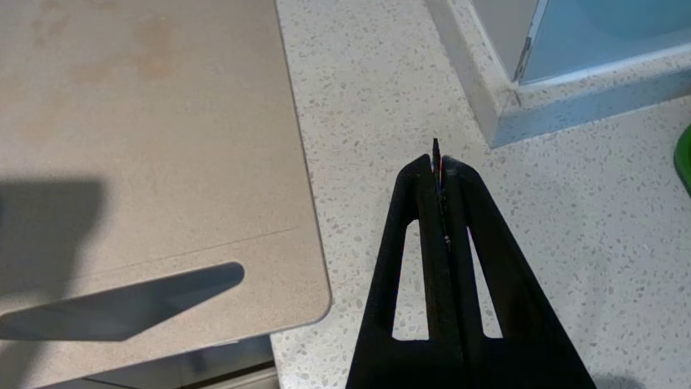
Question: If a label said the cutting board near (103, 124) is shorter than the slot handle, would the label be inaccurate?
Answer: yes

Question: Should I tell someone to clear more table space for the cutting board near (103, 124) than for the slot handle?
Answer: yes

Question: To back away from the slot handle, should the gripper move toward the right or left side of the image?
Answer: right

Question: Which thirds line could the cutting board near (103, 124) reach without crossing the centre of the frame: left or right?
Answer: left

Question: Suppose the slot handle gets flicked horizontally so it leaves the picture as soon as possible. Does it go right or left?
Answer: left

